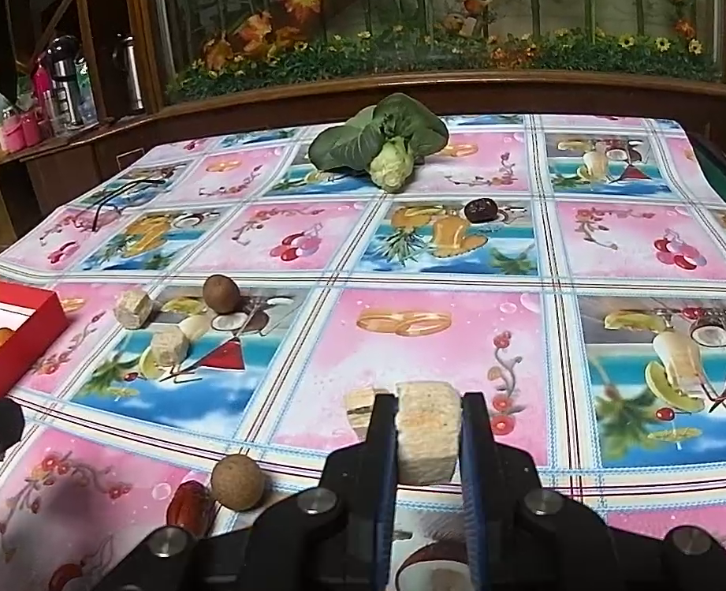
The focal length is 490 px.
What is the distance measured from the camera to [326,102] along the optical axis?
1.26 meters

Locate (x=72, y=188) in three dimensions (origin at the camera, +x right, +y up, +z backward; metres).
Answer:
(-1.041, 0.364, -1.473)

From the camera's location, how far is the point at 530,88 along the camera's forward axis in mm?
1113

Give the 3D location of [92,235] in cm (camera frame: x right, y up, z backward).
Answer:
(-30.7, 6.5, -48.4)

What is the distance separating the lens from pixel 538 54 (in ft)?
3.69

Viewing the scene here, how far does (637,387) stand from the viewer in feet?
0.67

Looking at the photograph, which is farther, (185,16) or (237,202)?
(185,16)

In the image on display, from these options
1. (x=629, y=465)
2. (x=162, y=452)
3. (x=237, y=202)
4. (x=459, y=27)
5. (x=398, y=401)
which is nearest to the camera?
(x=398, y=401)

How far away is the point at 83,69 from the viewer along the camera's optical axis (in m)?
1.48

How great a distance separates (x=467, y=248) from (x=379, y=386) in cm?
14.5

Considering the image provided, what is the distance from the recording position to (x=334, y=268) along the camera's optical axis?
0.34 m

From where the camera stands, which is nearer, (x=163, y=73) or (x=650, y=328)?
(x=650, y=328)

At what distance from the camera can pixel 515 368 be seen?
0.23 meters

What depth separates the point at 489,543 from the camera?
2.69 inches

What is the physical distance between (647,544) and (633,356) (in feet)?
0.60

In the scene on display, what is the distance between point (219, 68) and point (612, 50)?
1.16 m

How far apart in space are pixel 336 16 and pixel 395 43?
191 mm
